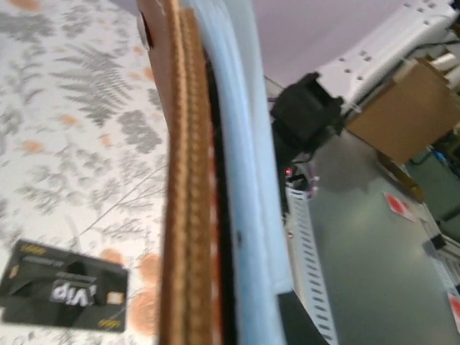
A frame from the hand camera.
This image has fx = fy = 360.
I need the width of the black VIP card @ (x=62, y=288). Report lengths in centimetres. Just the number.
5.7
